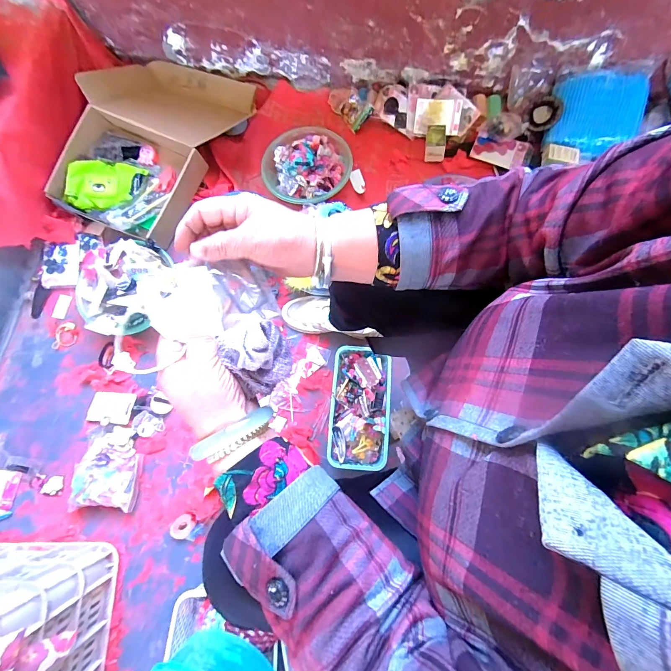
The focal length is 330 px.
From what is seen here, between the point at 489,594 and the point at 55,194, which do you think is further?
the point at 55,194

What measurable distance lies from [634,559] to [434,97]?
1.15m

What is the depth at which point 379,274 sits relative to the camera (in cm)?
30.9

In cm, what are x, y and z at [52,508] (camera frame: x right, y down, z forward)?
(-62.9, 38.4, 73.6)

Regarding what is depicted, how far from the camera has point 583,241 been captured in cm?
22.2

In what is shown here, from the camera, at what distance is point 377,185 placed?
3.042 feet

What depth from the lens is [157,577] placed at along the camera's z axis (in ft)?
2.31

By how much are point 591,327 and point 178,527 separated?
82.8 cm

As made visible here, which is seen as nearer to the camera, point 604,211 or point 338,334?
point 604,211

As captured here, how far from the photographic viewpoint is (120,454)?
726 millimetres

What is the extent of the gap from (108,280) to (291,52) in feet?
2.71

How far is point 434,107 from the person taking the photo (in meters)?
0.93

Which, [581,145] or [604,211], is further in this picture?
[581,145]

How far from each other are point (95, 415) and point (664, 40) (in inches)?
64.03

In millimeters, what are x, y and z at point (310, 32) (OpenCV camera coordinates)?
(-68, -832, 909)

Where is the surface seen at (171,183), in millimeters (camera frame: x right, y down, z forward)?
(-445, -412, 896)

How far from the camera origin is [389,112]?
3.213 ft

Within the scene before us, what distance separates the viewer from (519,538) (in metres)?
0.17

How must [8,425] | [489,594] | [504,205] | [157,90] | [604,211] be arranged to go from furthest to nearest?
[157,90]
[8,425]
[504,205]
[604,211]
[489,594]

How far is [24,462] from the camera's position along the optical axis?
2.504 feet

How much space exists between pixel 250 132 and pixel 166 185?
300 millimetres

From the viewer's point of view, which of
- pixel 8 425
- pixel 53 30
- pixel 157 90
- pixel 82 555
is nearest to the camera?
pixel 82 555

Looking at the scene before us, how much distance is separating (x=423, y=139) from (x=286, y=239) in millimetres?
895
